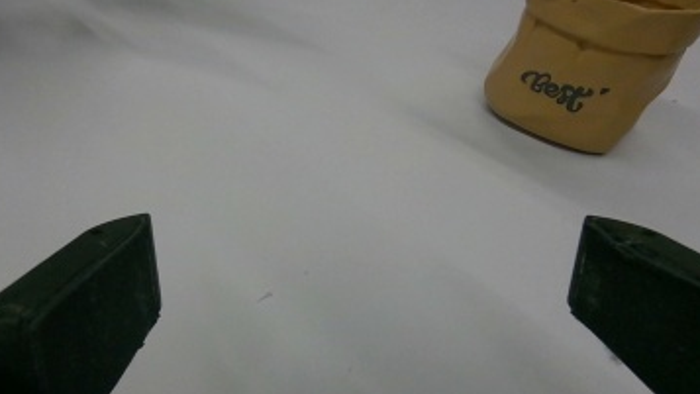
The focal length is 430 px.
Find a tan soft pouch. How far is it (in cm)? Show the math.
Pixel: (599, 61)
Opposite edges: (524, 9), (672, 78)
Span in the image = sqrt((672 - 524)**2 + (78 - 9)**2) = 163 px
Real span ~ 7.4 cm
Depth = focal length * real span / span in the image = 430 * 7.4 / 163 = 19.5 cm
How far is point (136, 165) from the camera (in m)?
0.213
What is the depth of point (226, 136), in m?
0.231
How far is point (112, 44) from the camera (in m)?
0.303
